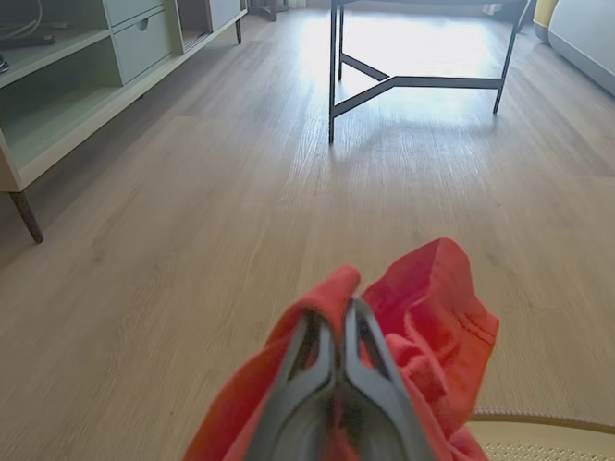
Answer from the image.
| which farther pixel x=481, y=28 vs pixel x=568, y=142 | pixel x=481, y=28 |
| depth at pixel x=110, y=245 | 1.10 m |
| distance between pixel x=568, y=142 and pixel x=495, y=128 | 0.25 m |
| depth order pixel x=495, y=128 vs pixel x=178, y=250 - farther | pixel x=495, y=128 |
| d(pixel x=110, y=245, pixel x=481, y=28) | 2.88 m |
